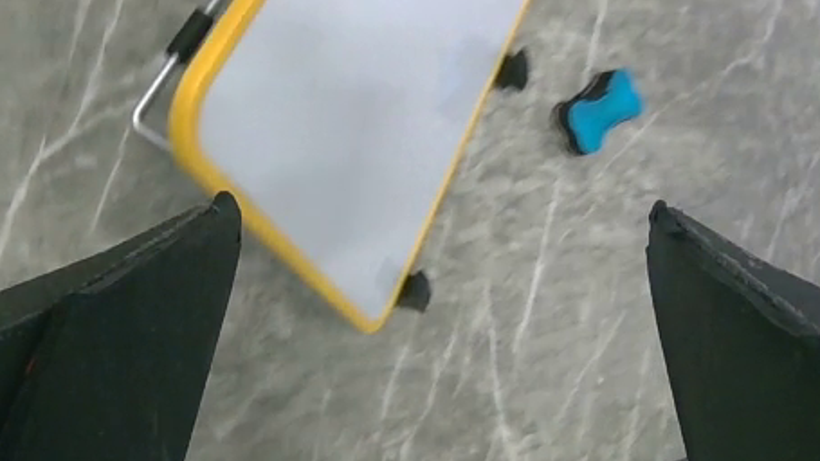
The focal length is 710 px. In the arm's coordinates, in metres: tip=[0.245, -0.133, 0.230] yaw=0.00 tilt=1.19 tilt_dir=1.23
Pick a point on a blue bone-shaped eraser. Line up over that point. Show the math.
Blue bone-shaped eraser: pixel (606, 103)
Where the gripper would land: (256, 230)
Offset right in the picture ≈ 0.280 m
Offset up in the picture ≈ 0.100 m
Picture right, in the arm's axes = (cos(yaw), sin(yaw)) = (cos(0.00), sin(0.00)) = (1.000, 0.000)
Picture up, in the arm's axes = (-sin(yaw), cos(yaw)) = (0.000, 1.000)
Move = offset right · picture right + offset up · picture up = 0.280 · (1.000, 0.000) + 0.100 · (0.000, 1.000) = (0.280, 0.100) m
Goal = tip + move = (0.245, -0.133) + (0.280, 0.100) = (0.525, -0.033) m
Length of the move = √(0.280² + 0.100²) = 0.297 m
Lined up to begin with (within 0.02 m)? 0.297 ≥ 0.02, so no
